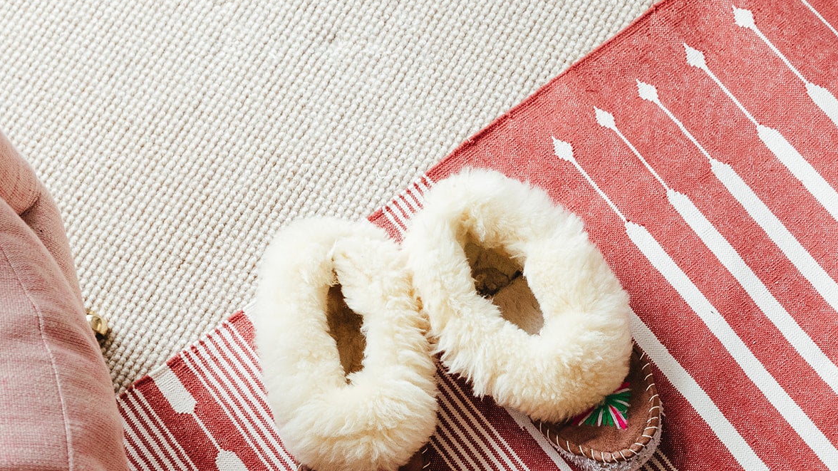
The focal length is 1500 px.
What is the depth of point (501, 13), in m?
1.22
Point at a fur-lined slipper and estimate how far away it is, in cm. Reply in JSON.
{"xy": [348, 376], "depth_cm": 112.1}
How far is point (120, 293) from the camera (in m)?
1.21
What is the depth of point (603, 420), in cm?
111.6
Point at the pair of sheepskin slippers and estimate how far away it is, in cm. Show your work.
Position in the image: (478, 327)
Edges: (266, 382), (626, 310)
Size in the image = sqrt((626 - 266)^2 + (382 - 310)^2) = 367 px
Physical size ≈ 27.0 cm
Distance from the camera = focal length * physical size / size in the image = 1500 * 27.0 / 367 = 110.4 cm
